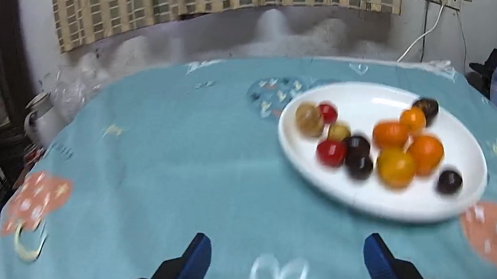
Question: To centre the dark wrinkled fruit @ x=428, y=107 in a zoomed-in view, which direction should the view window pan, right or left?
Answer: right

Question: With a gradient filter shading the upper part of the frame, which of the dark plum @ x=359, y=166 or the dark wrinkled fruit @ x=428, y=107 receives heavier shading?
Answer: the dark wrinkled fruit

Question: Turn the image a quarter turn counterclockwise. Which of the dark wrinkled fruit @ x=428, y=107 or the dark plum @ x=359, y=166 would then be further left?
Answer: the dark wrinkled fruit

Question: If this photo were printed on thin paper, held up to a light and viewed from the back, on which side would the dark plum @ x=359, y=166 be: right or left?
Answer: left

